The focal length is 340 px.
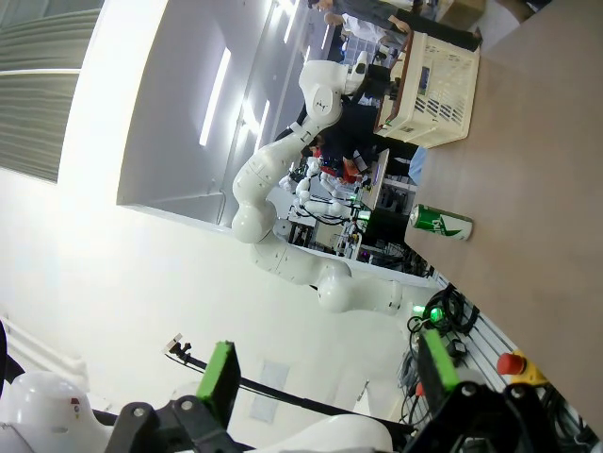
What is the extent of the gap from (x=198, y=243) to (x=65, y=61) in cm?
318.3

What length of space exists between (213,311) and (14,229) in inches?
89.17

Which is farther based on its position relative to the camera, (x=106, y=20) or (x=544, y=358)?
(x=106, y=20)

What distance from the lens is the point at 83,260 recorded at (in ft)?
7.332

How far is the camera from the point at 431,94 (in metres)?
0.762

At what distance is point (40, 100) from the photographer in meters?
3.072

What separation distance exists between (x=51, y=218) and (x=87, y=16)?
105.03 inches

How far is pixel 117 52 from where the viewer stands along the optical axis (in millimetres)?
2303

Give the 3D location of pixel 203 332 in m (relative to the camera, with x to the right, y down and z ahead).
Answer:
(-0.556, 0.585, 2.023)

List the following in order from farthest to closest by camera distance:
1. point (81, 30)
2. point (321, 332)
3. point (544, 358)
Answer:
point (81, 30), point (321, 332), point (544, 358)

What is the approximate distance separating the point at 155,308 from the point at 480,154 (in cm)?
203.3

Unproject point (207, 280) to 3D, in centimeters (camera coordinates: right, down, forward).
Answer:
(-50.9, 25.5, 200.1)

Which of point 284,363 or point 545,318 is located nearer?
point 545,318

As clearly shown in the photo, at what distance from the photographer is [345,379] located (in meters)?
1.879

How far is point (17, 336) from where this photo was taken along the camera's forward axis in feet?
7.983

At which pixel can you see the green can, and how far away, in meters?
(440, 223), 0.688 meters

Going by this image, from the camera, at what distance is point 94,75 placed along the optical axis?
234.5 centimetres

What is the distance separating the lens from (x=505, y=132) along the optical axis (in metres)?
0.596
